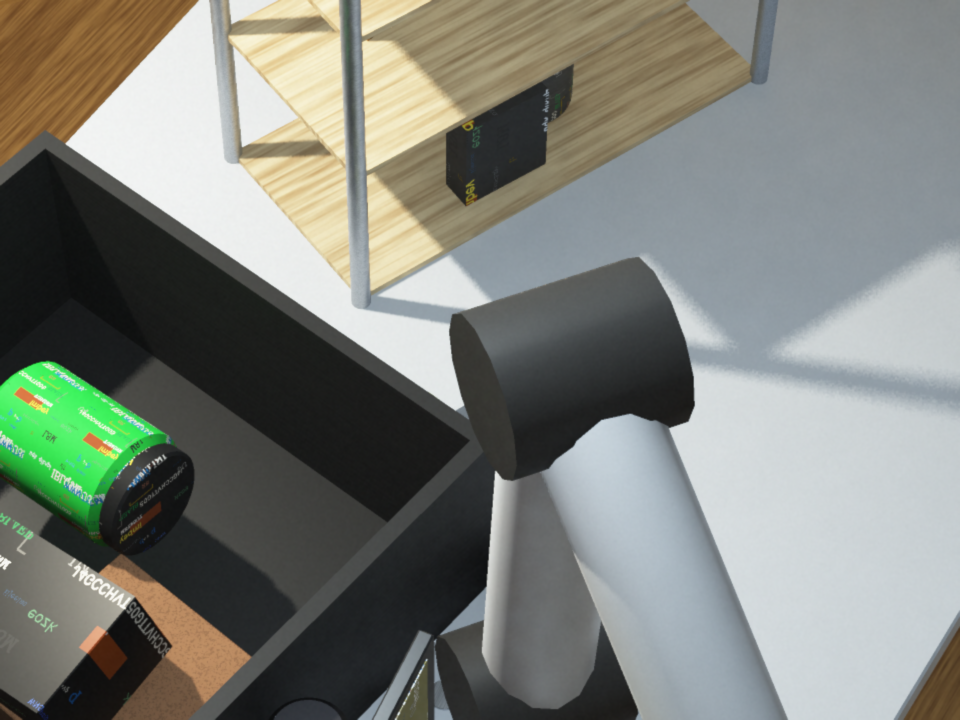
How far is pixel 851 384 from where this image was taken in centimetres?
202.6

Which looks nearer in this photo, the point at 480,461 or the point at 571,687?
the point at 571,687

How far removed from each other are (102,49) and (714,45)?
1080mm

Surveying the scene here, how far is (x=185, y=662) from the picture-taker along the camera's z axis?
5.899ft

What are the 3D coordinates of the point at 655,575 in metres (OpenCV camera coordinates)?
(0.084, 0.103, 1.347)

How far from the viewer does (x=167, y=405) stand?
6.576ft

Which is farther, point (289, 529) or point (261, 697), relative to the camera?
point (289, 529)

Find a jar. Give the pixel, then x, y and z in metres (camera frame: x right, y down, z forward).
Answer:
[91,460], at (-0.250, 0.065, 1.819)

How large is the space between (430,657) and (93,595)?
1.475 ft

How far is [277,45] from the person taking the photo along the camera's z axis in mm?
2022

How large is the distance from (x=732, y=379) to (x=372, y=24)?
15.20 inches

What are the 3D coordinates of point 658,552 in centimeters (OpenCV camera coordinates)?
(8.5, 9.2, 134.6)

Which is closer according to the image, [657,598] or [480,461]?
[657,598]

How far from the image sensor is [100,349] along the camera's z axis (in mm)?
2033

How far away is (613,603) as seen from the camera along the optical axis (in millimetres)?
1358

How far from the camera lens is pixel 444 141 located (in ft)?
7.051

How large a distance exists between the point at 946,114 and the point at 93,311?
67.1 cm

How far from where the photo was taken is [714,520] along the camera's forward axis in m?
1.956
